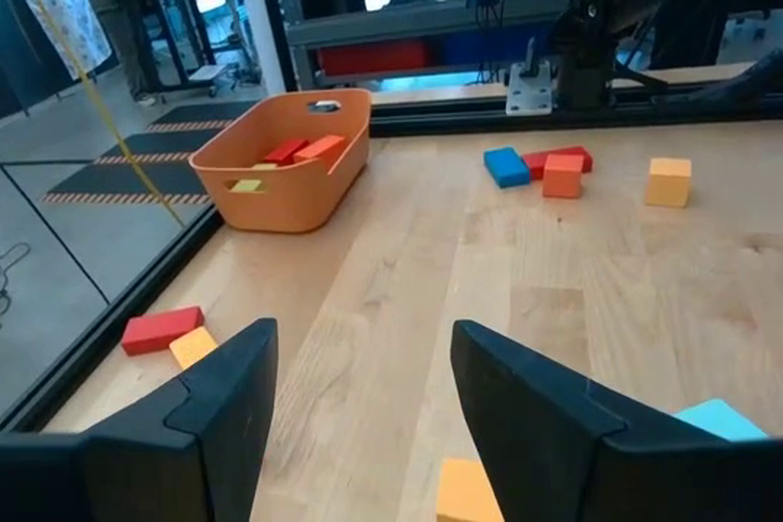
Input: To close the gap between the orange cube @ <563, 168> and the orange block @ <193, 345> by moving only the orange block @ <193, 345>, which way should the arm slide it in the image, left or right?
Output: Right
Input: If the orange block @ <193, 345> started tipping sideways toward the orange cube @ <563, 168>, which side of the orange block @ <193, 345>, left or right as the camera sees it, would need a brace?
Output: Right
